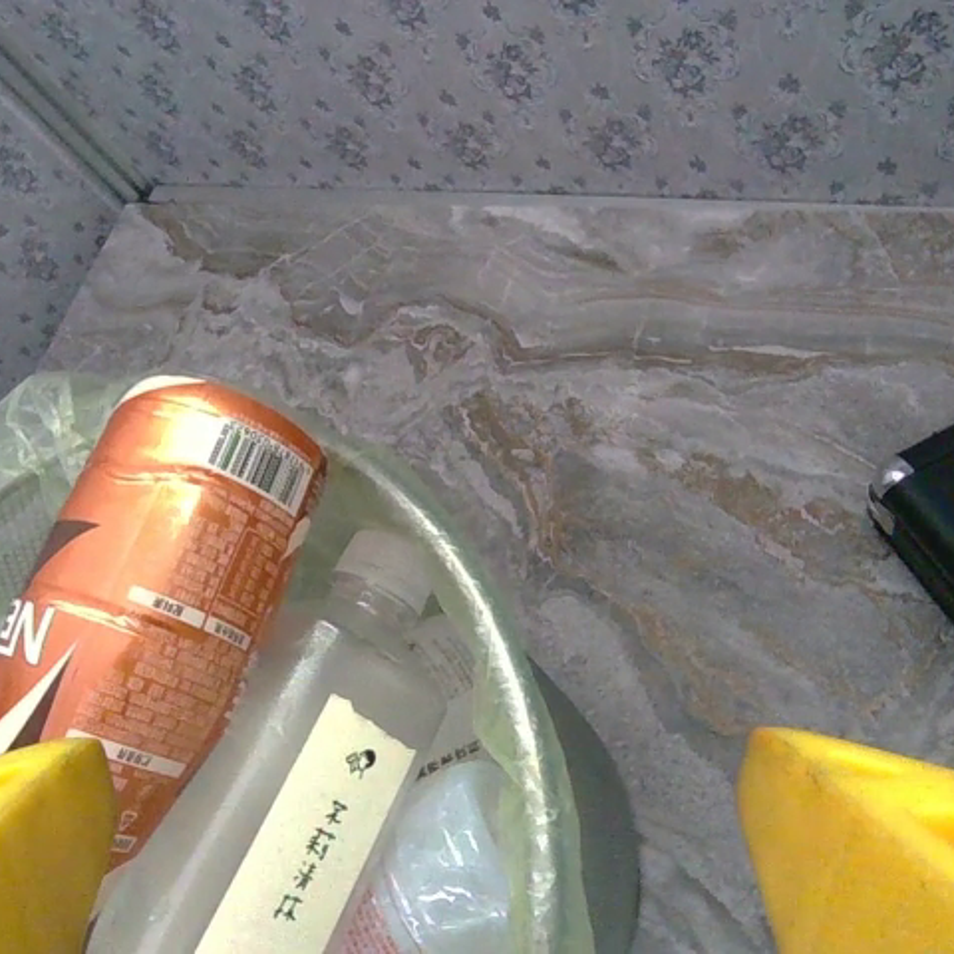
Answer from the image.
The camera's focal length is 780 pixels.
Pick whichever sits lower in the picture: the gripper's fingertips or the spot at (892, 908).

In the picture, the spot at (892, 908) appears lower than the gripper's fingertips.

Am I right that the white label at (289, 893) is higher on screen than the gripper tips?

No.

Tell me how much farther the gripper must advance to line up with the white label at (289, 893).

Something like 55 mm.

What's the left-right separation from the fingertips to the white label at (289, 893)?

Looks like 32 mm to the left.

